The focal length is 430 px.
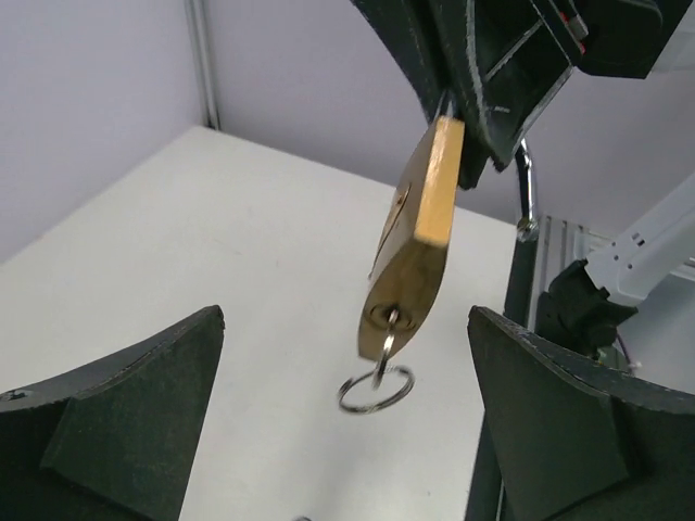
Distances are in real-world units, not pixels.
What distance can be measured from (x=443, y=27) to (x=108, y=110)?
0.714 metres

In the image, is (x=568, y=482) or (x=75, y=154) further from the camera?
(x=75, y=154)

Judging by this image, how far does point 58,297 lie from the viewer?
57.7 centimetres

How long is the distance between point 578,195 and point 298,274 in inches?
20.53

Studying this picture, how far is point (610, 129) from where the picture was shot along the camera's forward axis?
0.669 meters

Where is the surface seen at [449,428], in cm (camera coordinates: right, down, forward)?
(11.9, 19.3, 51.0)

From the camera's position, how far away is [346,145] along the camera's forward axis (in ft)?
2.848

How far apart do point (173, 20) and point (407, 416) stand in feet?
2.552

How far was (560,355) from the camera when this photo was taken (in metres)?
0.098

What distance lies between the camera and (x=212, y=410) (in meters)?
0.494

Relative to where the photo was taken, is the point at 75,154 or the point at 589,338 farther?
the point at 75,154

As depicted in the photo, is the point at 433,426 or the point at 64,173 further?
the point at 64,173

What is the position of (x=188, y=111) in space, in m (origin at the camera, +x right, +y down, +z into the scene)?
(-0.336, -0.324, 0.880)

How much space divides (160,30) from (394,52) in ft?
2.426

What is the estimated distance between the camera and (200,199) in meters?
0.745

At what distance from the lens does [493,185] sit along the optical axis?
805 mm

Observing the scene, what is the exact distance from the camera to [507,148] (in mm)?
143
